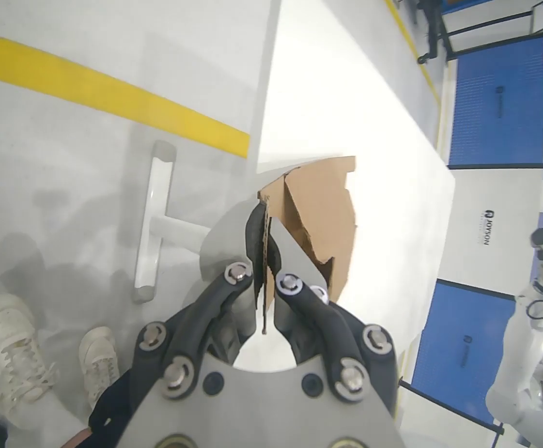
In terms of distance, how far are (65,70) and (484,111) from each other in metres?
3.949

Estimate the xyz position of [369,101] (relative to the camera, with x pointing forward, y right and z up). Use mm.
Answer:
(317, 136, 170)

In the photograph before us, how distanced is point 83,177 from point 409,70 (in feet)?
8.670

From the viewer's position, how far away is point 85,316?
615 millimetres

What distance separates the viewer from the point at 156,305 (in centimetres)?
75.3

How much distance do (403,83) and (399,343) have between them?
7.287ft

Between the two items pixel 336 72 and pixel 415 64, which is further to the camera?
pixel 415 64

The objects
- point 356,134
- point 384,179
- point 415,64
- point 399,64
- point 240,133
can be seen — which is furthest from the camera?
point 415,64

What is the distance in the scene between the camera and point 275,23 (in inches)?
7.53

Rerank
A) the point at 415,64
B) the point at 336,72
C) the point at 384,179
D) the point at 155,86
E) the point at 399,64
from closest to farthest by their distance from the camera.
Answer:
1. the point at 336,72
2. the point at 384,179
3. the point at 155,86
4. the point at 399,64
5. the point at 415,64

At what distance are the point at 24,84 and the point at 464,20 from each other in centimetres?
389.2

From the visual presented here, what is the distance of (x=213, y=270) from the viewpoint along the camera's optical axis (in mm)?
103

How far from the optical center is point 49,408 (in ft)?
1.849

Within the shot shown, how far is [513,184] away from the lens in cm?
247.2

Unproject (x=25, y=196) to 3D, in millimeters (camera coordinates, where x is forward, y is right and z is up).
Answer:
(496, -584, 65)

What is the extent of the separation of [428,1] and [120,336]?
316.0 centimetres

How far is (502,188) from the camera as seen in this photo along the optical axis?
2.547 m

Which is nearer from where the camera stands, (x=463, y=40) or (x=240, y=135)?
(x=240, y=135)

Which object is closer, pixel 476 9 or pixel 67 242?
pixel 67 242

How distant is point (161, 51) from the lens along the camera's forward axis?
0.662m

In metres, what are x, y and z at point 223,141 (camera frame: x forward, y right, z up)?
(0.849, -0.178, 0.305)

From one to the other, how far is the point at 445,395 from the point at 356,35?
3.940 metres

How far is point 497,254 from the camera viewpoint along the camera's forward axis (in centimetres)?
252.3
